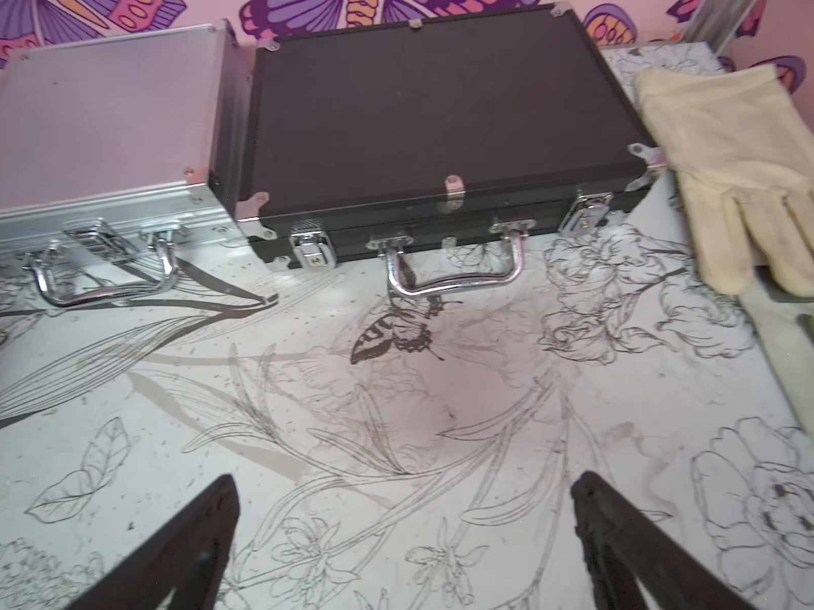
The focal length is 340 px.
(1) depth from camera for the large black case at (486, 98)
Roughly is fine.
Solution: Roughly 27 cm from the viewpoint.
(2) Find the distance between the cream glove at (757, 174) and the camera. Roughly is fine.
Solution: 28 cm from the camera.
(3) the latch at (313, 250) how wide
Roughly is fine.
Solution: 3 cm wide.
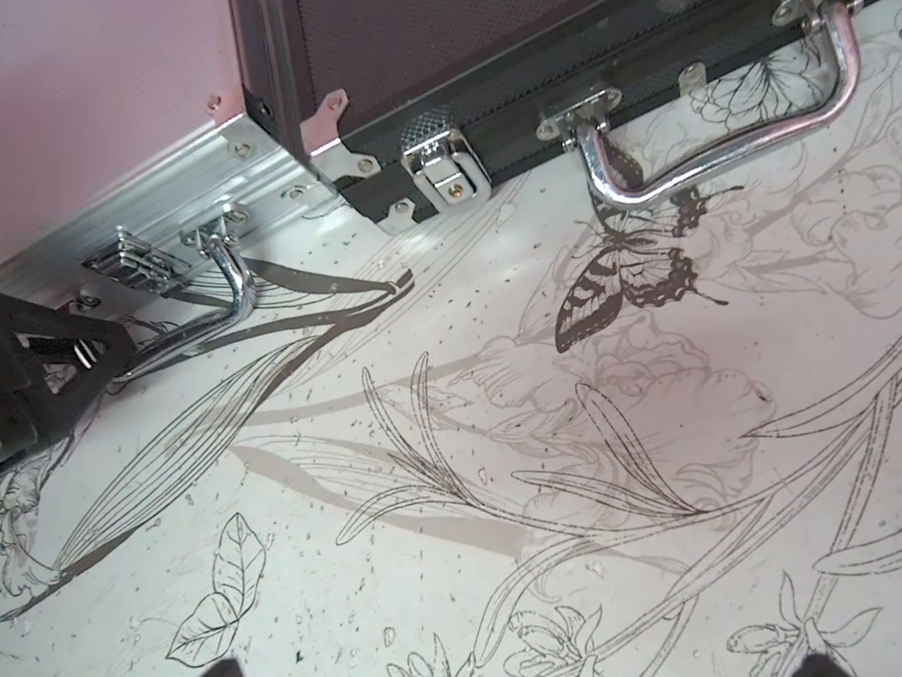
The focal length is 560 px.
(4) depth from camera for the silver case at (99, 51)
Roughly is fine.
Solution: Roughly 28 cm from the viewpoint.
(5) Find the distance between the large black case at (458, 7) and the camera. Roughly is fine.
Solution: 21 cm from the camera.
